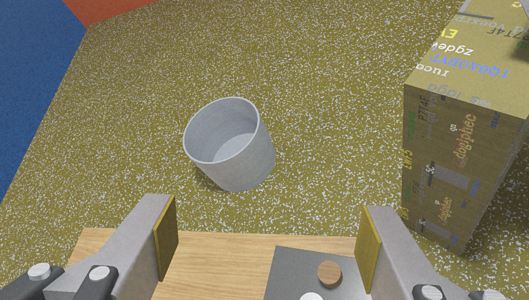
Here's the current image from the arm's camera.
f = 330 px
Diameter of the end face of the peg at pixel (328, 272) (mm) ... 17 mm
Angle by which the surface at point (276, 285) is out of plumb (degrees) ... 90 degrees
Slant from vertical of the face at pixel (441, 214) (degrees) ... 0 degrees
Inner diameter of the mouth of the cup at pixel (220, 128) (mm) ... 82 mm
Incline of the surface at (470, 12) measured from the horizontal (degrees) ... 0 degrees
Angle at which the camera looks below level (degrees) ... 51 degrees
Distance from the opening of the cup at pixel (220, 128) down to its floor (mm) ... 62 mm
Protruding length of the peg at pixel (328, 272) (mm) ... 13 mm
